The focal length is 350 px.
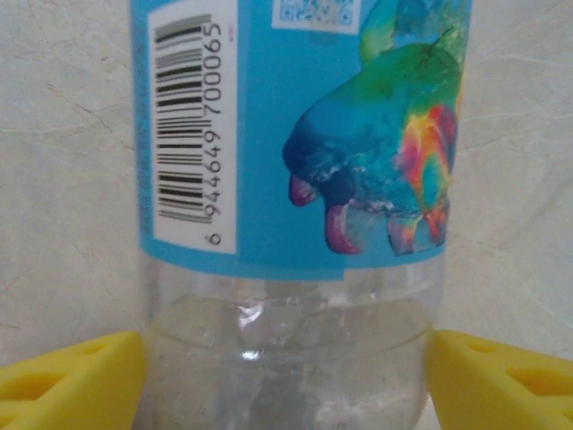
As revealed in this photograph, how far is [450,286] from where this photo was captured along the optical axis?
0.410ft

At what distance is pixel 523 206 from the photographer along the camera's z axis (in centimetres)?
12.0

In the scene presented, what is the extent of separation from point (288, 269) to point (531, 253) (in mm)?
111

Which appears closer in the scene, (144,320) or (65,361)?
(65,361)

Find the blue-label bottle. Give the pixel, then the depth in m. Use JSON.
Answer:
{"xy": [295, 161], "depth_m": 0.050}

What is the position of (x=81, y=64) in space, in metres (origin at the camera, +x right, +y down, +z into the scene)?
(-0.066, -0.051, 0.116)

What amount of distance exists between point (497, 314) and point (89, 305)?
0.149m

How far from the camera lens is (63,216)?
124 millimetres

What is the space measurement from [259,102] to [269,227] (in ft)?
0.059

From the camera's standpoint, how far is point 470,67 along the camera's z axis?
0.372 ft

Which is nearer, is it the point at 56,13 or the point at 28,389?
the point at 28,389

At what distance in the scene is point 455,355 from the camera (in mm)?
78

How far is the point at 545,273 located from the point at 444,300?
1.43 inches

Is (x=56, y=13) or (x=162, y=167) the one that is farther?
(x=56, y=13)

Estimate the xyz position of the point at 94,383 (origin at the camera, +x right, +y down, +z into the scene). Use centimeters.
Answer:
(-3.7, 3.3, 6.9)

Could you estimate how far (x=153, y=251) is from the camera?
6.4 centimetres

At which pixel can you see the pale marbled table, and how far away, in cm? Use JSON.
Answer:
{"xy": [54, 134], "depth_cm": 12.0}

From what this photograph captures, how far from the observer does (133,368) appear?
8.6 centimetres

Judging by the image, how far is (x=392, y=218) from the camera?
5.5 centimetres
